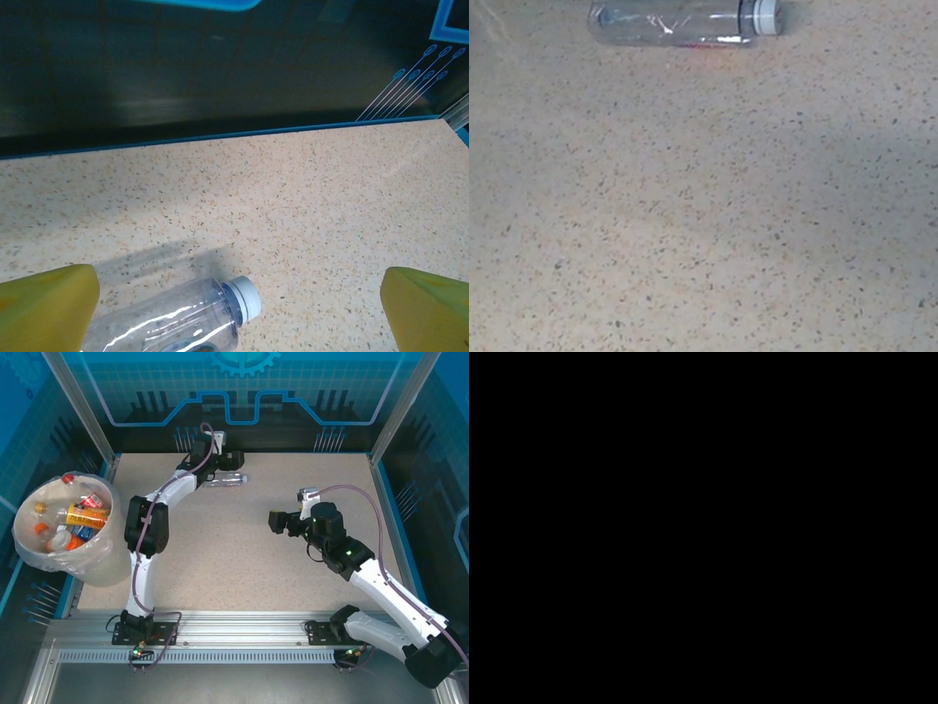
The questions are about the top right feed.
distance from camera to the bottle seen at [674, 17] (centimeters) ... 47.5
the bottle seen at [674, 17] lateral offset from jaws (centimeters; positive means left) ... +2.3
